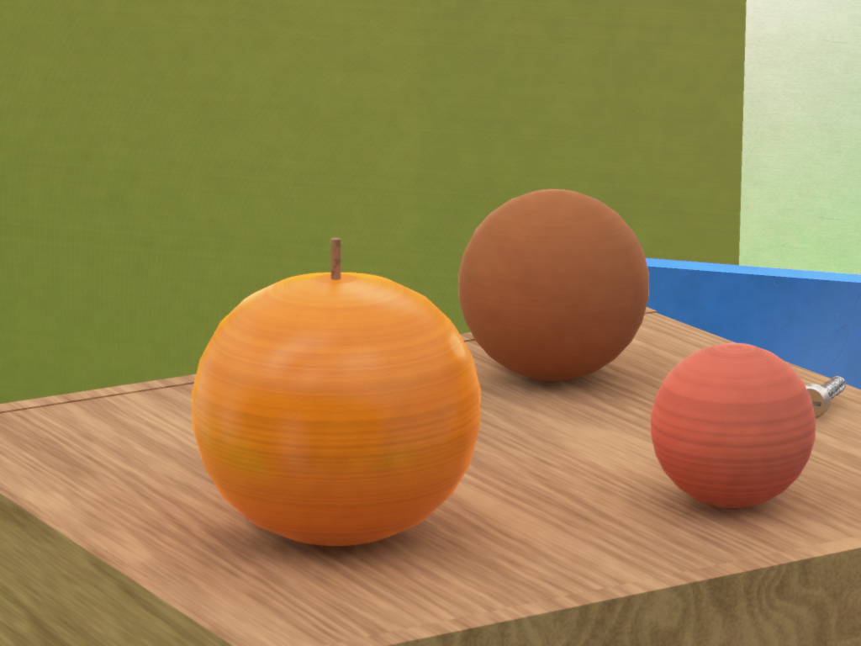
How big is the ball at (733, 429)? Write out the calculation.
True span ≈ 4.2 cm
Opposite edges: (733, 343), (733, 508)
Apparent span = 508 − 343 = 165 px
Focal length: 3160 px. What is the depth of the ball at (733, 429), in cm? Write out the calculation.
Depth = focal length × true span / apparent span = 3160 × 4.2 / 165 = 80.4 cm
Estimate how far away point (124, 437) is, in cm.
88.2
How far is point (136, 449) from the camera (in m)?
0.87
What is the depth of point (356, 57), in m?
4.77
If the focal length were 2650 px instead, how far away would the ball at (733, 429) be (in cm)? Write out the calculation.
Depth = focal length × true span / apparent span = 2650 × 4.2 / 165 = 67.5 cm
